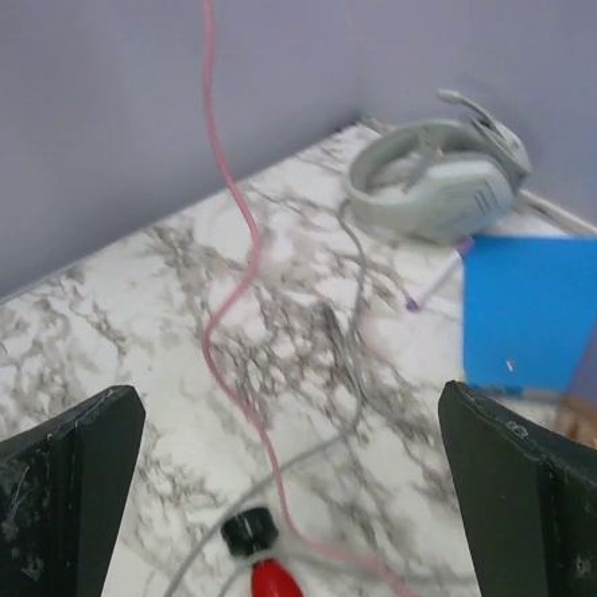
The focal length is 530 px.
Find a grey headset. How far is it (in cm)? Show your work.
Location: (473, 165)
Edge pixels: (375, 226), (505, 127)
Span in the image = sqrt((505 - 375)**2 + (226 - 127)**2) = 163 px
Real span ~ 17.9 cm
Distance from the camera = focal length * real span / span in the image = 530 * 17.9 / 163 = 58.2 cm
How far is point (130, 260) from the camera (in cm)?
66.7
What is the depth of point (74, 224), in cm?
69.8
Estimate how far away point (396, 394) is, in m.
0.491
